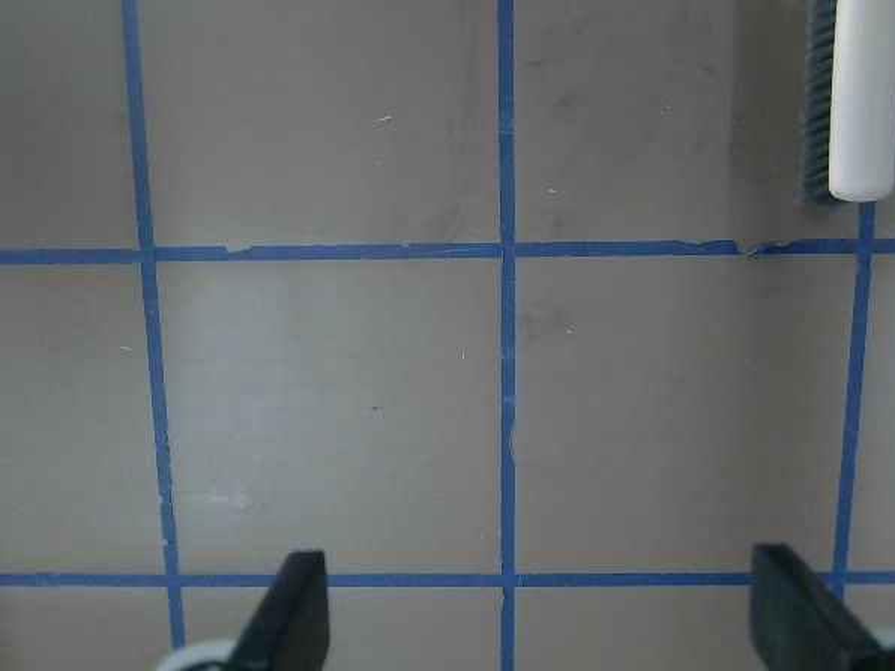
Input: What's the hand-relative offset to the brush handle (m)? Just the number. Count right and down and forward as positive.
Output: (+0.201, -0.193, +0.251)
